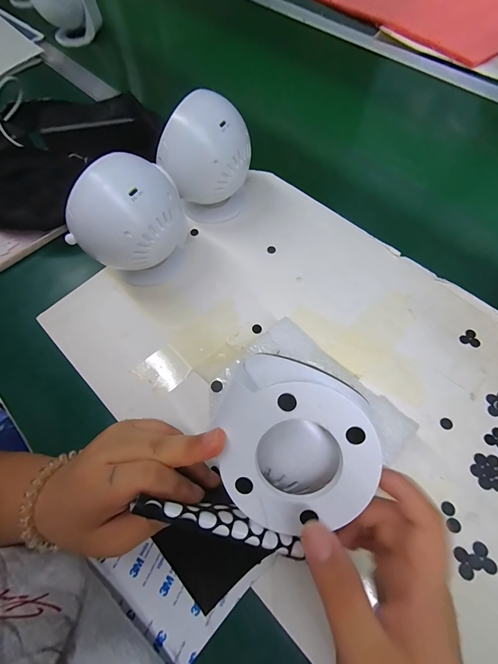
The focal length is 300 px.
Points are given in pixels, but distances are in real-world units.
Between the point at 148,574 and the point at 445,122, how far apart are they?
139.7 centimetres

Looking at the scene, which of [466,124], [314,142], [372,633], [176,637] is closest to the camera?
[372,633]

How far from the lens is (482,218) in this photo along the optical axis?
1102mm

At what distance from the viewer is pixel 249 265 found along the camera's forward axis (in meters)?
0.358

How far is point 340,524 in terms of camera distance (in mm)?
164

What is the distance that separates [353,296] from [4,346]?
0.393 metres

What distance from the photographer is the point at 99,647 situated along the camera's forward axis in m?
0.185

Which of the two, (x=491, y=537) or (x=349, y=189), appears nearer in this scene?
(x=491, y=537)

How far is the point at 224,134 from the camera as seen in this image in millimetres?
298

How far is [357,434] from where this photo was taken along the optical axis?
15.8 centimetres

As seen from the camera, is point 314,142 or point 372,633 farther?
point 314,142

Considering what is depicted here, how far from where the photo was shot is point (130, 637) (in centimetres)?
19.9

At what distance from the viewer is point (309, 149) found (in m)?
1.319

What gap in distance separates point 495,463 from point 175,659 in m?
0.295

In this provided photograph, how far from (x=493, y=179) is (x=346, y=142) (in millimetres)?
544

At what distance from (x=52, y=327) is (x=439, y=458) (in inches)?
16.12

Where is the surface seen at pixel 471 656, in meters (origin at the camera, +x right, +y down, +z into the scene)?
(0.155, 0.226, 0.208)

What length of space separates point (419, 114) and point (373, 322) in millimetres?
1138

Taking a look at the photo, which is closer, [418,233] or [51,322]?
[51,322]

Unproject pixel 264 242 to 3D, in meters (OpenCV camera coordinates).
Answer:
(0.019, -0.111, 0.369)

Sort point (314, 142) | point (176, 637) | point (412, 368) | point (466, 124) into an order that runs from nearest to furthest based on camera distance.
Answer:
point (176, 637) → point (412, 368) → point (466, 124) → point (314, 142)

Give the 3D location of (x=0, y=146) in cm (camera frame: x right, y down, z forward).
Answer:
(-33.7, -25.1, 40.6)

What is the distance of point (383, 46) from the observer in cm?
57.1
